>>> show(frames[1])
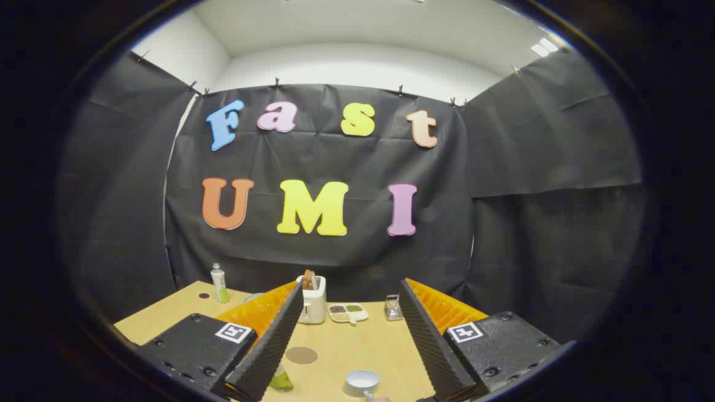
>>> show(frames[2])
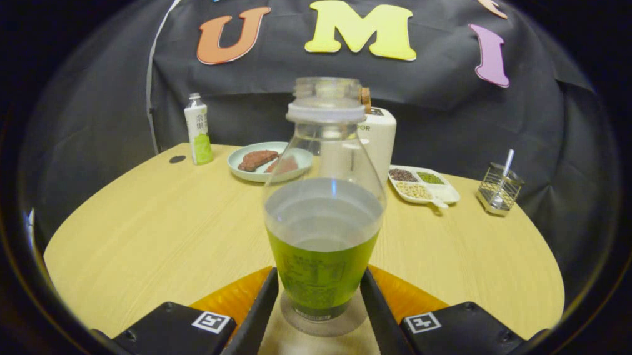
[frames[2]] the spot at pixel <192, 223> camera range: 10 inches.
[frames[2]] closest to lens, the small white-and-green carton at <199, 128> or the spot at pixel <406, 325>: The spot at pixel <406, 325>.
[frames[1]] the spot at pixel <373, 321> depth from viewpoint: 24 inches.
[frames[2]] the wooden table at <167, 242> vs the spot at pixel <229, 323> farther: The wooden table at <167, 242>.
